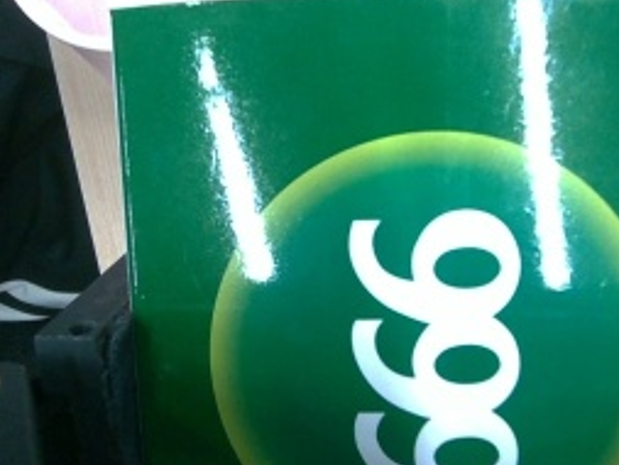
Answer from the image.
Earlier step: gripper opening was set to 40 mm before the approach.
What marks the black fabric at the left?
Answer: It has white curved stripes on it.
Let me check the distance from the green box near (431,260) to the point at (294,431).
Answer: Approximately 2.9 cm.
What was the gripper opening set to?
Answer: 40 mm
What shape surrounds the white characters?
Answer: A circle
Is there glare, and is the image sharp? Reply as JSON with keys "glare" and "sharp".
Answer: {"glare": true, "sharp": false}
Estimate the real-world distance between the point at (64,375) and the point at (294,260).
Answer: My estimate is 3.1 cm.
